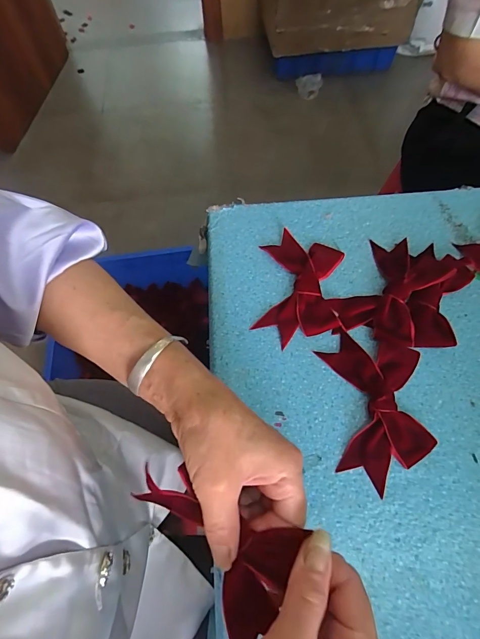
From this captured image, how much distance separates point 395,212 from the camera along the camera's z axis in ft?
1.452

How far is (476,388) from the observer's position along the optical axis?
34.2 centimetres

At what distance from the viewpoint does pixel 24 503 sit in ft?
0.570

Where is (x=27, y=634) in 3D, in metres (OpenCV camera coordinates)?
(-0.104, 0.154, 0.171)

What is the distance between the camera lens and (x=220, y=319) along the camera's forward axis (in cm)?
38.4

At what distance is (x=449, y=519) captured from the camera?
0.963 ft

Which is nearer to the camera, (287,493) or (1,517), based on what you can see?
(1,517)

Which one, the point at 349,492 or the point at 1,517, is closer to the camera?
the point at 1,517

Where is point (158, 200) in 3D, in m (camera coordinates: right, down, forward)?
(-0.351, -0.517, 1.511)

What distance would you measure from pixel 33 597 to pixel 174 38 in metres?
2.690

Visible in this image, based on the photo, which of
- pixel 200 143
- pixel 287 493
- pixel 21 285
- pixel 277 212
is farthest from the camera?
pixel 200 143

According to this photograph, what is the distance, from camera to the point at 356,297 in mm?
391

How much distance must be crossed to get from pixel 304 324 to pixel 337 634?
249 millimetres

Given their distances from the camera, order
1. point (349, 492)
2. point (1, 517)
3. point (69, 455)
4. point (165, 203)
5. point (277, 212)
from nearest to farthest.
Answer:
1. point (1, 517)
2. point (69, 455)
3. point (349, 492)
4. point (277, 212)
5. point (165, 203)

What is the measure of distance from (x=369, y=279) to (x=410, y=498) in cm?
22.6

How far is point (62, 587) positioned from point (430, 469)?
0.293 metres

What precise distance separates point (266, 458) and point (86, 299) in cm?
18.2

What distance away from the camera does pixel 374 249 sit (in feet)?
1.377

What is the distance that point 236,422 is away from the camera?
226mm

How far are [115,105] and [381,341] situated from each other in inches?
82.01

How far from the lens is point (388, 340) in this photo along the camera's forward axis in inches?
14.17

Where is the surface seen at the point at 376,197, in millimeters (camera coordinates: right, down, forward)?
(179, -160, 459)

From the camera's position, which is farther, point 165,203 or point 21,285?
point 165,203
